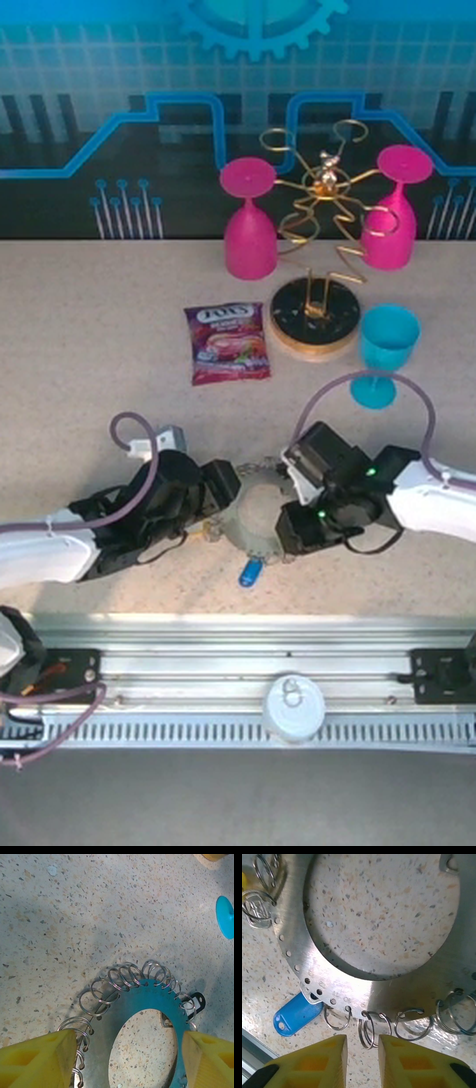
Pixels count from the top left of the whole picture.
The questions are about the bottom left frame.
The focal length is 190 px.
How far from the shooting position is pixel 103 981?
155mm

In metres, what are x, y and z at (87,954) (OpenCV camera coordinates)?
(-0.023, -0.013, 0.149)

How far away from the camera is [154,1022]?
0.185 meters

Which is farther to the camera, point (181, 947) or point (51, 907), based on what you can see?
point (181, 947)

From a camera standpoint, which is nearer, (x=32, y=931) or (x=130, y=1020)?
(x=32, y=931)

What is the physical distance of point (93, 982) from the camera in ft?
0.491

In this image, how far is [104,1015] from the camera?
14.7 centimetres

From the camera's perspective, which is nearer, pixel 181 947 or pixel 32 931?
pixel 32 931

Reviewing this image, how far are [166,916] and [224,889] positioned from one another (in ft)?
0.613

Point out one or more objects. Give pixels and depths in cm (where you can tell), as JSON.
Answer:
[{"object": "black tag", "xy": [196, 999], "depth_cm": 22.2}, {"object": "keyring", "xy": [116, 1007]}]

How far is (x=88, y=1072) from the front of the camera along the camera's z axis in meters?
0.138

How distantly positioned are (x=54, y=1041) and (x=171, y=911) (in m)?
0.196

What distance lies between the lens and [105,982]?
0.156 meters

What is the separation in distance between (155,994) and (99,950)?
0.069m

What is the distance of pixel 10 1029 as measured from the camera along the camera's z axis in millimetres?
114

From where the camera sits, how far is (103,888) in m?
0.165

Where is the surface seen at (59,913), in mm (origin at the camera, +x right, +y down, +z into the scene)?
(-41, -42, 139)
